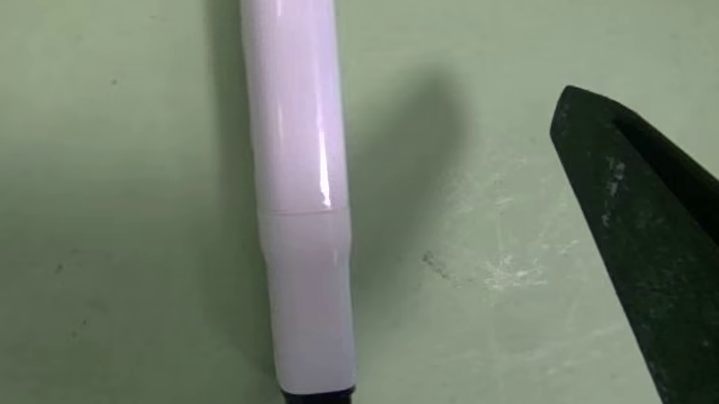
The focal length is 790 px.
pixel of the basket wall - not visible
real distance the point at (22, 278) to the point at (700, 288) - 10.4 cm
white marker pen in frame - yes
